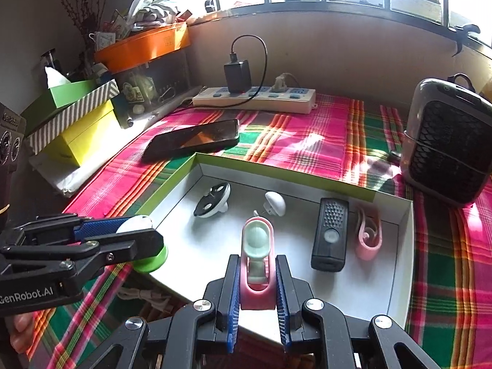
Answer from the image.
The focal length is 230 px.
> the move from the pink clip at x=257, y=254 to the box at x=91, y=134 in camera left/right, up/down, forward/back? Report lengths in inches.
left: 14.2, up: 7.1, forward: 10.7
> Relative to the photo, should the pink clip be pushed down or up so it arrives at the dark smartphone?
up
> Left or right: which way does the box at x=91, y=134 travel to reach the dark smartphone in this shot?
right
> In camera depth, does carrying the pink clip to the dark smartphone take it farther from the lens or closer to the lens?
farther
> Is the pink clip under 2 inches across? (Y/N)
Y
